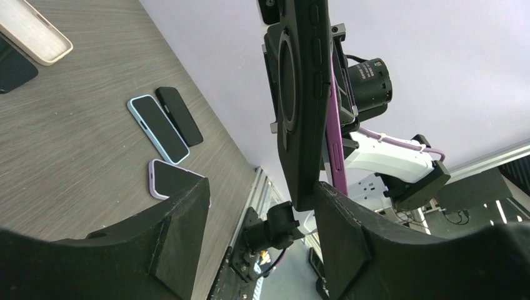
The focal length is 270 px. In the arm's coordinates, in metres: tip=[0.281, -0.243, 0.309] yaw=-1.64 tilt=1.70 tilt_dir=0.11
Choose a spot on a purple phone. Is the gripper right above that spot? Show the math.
Purple phone: pixel (334, 137)
Spot straight below the gripper: (259, 183)
Gap right in the image ≈ 0.000 m
Gap up in the image ≈ 0.004 m
Image right, in the arm's axes = (cos(yaw), sin(yaw)) = (cos(-1.64), sin(-1.64)) = (-0.069, -0.998)
Image up, in the arm's axes = (-sin(yaw), cos(yaw)) = (0.998, -0.069)
Move = gap right × image right + gap up × image up = 0.000 × (-0.069, -0.998) + 0.004 × (0.998, -0.069) = (0.004, 0.000) m
Goal = tip + move = (0.281, -0.243) + (0.004, 0.000) = (0.285, -0.243) m
Length of the move = √(0.004² + 0.000²) = 0.004 m
Lined up (within 0.02 m)? 0.004 < 0.02, so yes
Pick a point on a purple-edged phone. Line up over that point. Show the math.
Purple-edged phone: pixel (170, 177)
Spot straight below the gripper: (259, 183)
Gap right in the image ≈ 0.097 m (as if seen from straight overhead; perspective puts the point's pixel left of the landing spot)
Gap up in the image ≈ 0.267 m
Image right, in the arm's axes = (cos(yaw), sin(yaw)) = (cos(-1.64), sin(-1.64)) = (-0.069, -0.998)
Image up, in the arm's axes = (-sin(yaw), cos(yaw)) = (0.998, -0.069)
Move = gap right × image right + gap up × image up = 0.097 × (-0.069, -0.998) + 0.267 × (0.998, -0.069) = (0.260, -0.115) m
Goal = tip + move = (0.281, -0.243) + (0.260, -0.115) = (0.541, -0.358) m
Length of the move = √(0.260² + (-0.115)²) = 0.284 m
Lined up before the move (within 0.02 m)? 0.284 ≥ 0.02, so no
